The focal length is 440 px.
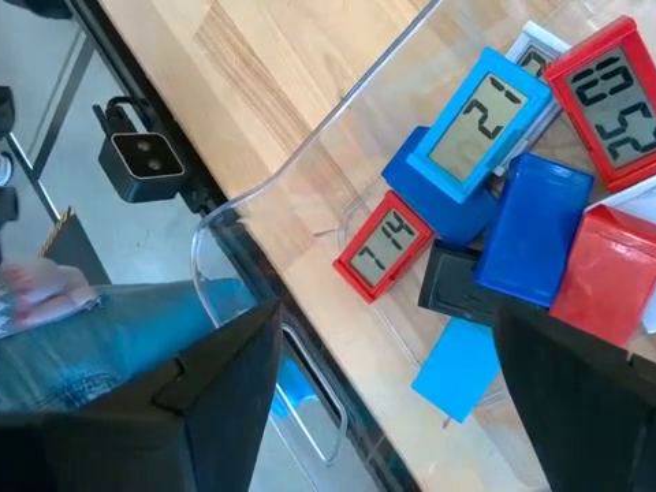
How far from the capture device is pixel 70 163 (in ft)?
6.832

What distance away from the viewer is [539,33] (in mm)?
190

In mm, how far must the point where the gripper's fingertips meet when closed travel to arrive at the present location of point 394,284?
171

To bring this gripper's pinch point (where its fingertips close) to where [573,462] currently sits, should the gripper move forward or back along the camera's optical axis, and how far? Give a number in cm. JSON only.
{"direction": "back", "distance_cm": 3.5}

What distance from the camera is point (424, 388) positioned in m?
0.254

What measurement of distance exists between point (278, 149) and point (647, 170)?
0.710 ft

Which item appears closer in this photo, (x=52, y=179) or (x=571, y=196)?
(x=571, y=196)

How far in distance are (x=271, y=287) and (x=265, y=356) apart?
0.245 meters

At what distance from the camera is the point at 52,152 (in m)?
2.148

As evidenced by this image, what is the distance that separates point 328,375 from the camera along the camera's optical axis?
1.053 ft

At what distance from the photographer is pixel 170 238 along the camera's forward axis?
5.815 feet

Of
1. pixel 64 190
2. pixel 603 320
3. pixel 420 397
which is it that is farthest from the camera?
pixel 64 190

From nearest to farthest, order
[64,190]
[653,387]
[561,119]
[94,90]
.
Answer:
[653,387] < [561,119] < [94,90] < [64,190]

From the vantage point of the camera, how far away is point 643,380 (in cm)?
6.3

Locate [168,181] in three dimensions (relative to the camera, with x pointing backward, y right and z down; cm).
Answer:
(-33.7, -11.8, -4.9)

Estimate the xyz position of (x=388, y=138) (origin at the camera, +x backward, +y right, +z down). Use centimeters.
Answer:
(-26.1, 3.6, -6.4)

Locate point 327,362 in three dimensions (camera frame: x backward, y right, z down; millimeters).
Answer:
(-320, 0, 84)

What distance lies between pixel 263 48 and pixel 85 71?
6.375 ft

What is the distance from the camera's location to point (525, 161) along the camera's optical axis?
0.190 m

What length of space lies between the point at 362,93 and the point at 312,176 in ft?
0.210

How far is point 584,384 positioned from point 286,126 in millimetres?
263

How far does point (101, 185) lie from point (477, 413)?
2.046m

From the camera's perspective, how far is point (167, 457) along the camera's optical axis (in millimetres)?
55

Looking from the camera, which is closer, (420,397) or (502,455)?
(502,455)

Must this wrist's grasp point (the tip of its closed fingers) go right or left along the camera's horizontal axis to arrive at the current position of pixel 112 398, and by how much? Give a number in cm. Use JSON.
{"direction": "left", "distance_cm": 4.6}

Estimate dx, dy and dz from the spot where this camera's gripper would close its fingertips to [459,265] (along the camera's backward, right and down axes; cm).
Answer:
(-10.8, 4.9, -0.8)

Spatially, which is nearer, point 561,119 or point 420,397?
point 561,119
